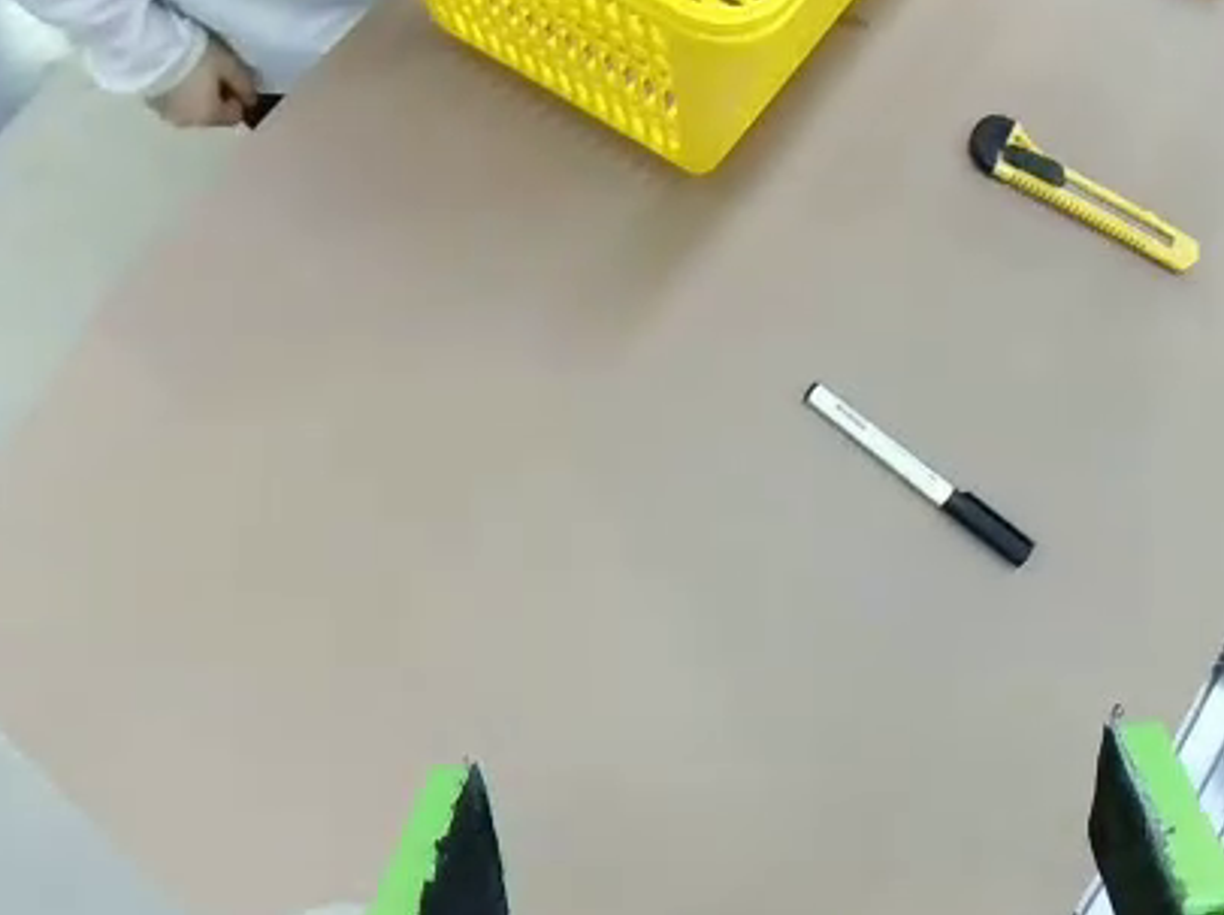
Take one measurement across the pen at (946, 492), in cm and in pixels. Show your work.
Real size ≈ 13.6 cm
Edges: (811, 387), (1027, 556)
Size in pixels = √((1027 − 811)² + (556 − 387)²) = 274 px
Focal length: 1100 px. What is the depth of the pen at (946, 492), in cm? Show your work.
Depth = focal length × real size ÷ size in pixels = 1100 × 13.6 ÷ 274 = 54.6 cm
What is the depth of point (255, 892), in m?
0.464
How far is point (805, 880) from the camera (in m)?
0.482
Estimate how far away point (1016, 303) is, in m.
0.566
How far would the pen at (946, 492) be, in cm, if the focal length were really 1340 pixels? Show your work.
Depth = focal length × real size ÷ size in pixels = 1340 × 13.6 ÷ 274 = 66.5 cm
